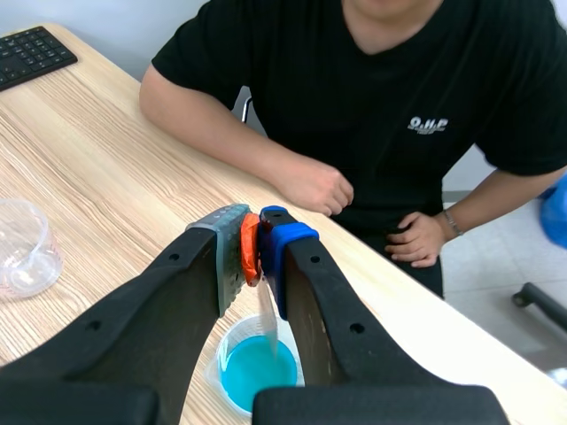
- What's the difference between how far the spot at <554, 269> is and how far the spot at <284, 143> is from the camera, in centimetres? Roughly is fine.
- 73 cm
- What's the difference between how far the spot at <392, 172> is and how far the spot at <445, 121> is from the camera, in centimetres? Roughly is fine.
- 8 cm
- What's the difference between how far the spot at <210, 183> is and how far the spot at <206, 244> is from the camera, in centimetres? Roughly is fine.
- 44 cm
- camera to the spot at <529, 305> distance pls
Answer in centimetres. Roughly is fine.
- 122 cm
- Estimate the true distance between the spot at <284, 143> and the spot at <529, 305>. Answer in centimetres. Roughly is fine.
- 115 cm
- Any idea how far the spot at <392, 172> is from the spot at <206, 244>, in centimetres? Roughly is fine.
- 55 cm
- How far from the spot at <445, 121> is the spot at <210, 183>, in centimetres? Roughly is fine.
- 37 cm
